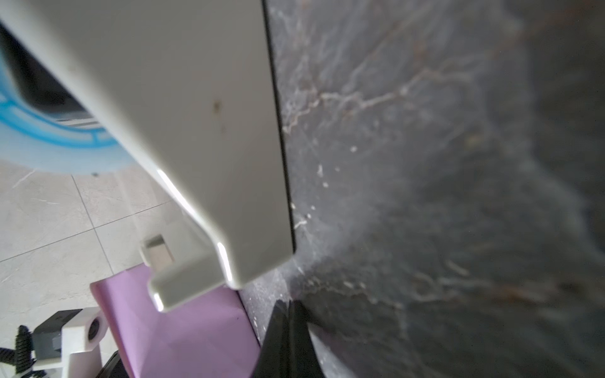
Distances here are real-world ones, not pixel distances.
What's the length of the vector from the spot at pixel (x=130, y=306) to the spot at pixel (x=351, y=305)? A rough figure will do.
=> approx. 0.15 m
Estimate the real-world distance between the spot at pixel (x=397, y=183) and the spot at pixel (x=56, y=306). A rough figure will do.
=> approx. 0.89 m
What depth would a depth sensor at the camera report for the spot at pixel (x=316, y=211)? A rough figure will do.
=> approx. 0.06 m
How much distance separates the camera from the spot at pixel (x=397, y=183)? A rough figure will do.
=> approx. 0.04 m
How far into the scene is the spot at pixel (x=353, y=193), counting from the camera? A rough figure will do.
=> approx. 0.05 m
How far does the spot at pixel (x=130, y=306) lie from the point of view of this shot? A rough figure will do.
=> approx. 0.14 m
Which is closest to the camera between the spot at pixel (x=56, y=306) and the spot at pixel (x=327, y=222)?
=> the spot at pixel (x=327, y=222)
Check whether the distance from the camera to the spot at pixel (x=351, y=305) exceeds 0.11 m.
=> no
